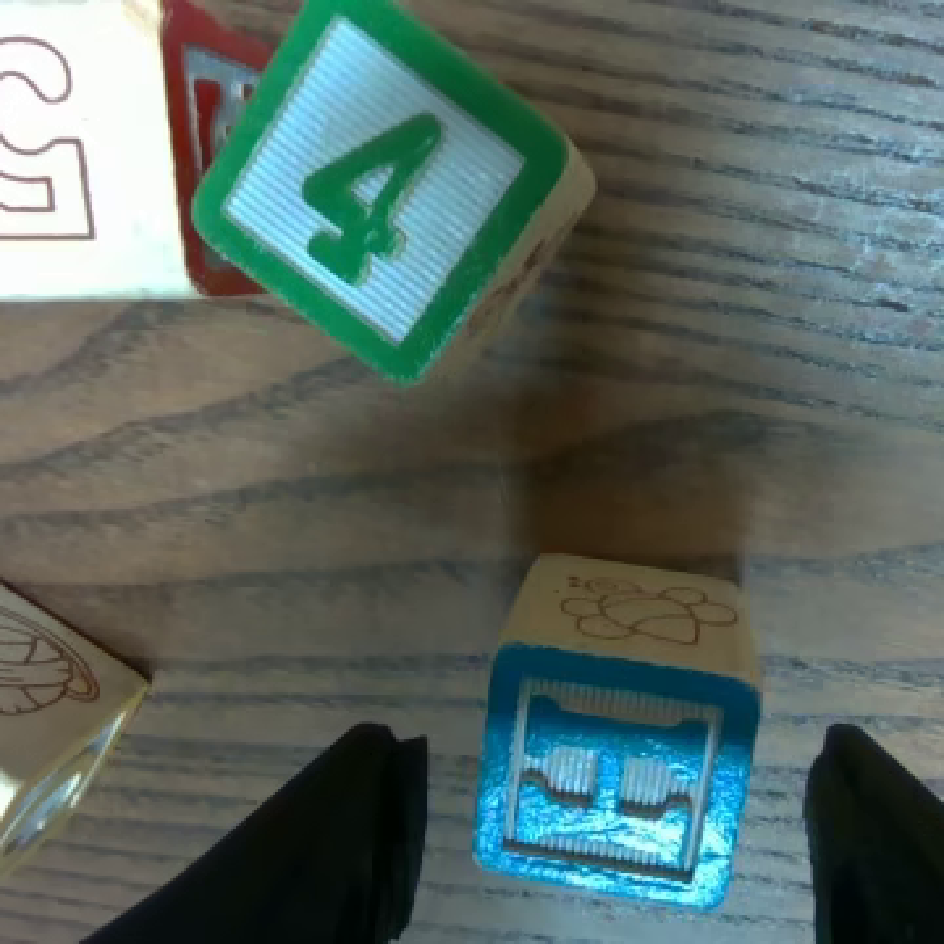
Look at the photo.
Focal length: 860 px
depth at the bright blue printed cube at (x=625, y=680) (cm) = 9.1
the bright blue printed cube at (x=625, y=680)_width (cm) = 2.9
